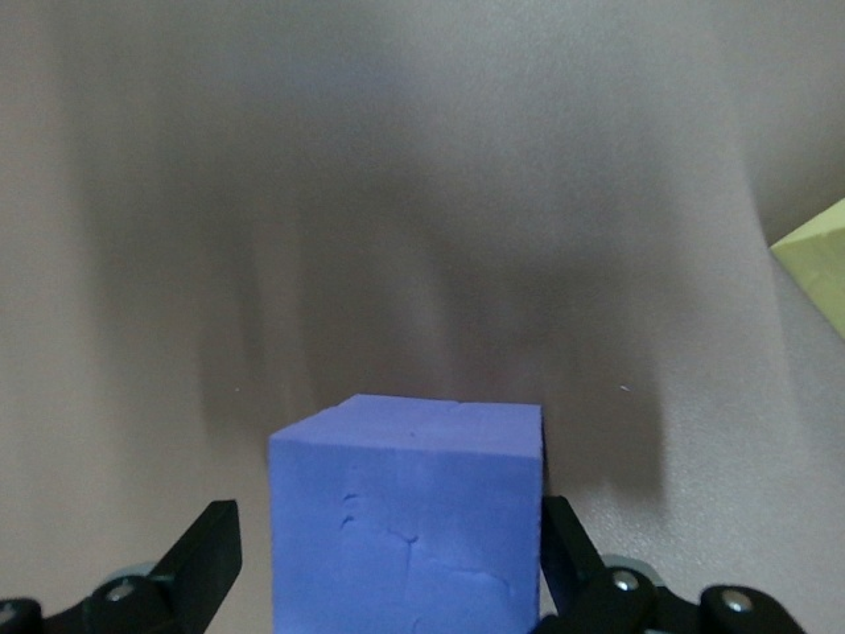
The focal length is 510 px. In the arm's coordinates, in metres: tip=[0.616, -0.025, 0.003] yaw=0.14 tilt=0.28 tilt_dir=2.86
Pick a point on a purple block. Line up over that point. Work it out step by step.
Purple block: pixel (405, 498)
Where the gripper would land: (392, 505)
Gap right in the image ≈ 0.020 m
Gap up in the image ≈ 0.022 m
Image right, in the arm's axes = (cos(yaw), sin(yaw)) = (cos(0.14), sin(0.14)) = (0.990, 0.140)
Image up, in the arm's axes = (-sin(yaw), cos(yaw)) = (-0.140, 0.990)
Move = gap right * image right + gap up * image up = 0.020 * (0.990, 0.140) + 0.022 * (-0.140, 0.990) = (0.017, 0.025) m
New position = tip + move = (0.616, -0.025) + (0.017, 0.025) = (0.633, 0.000) m
Distance to move = sqrt(0.017^2 + 0.025^2) = 0.030 m
Lined up before the move (within 0.02 m)? 0.030 >= 0.02, so no
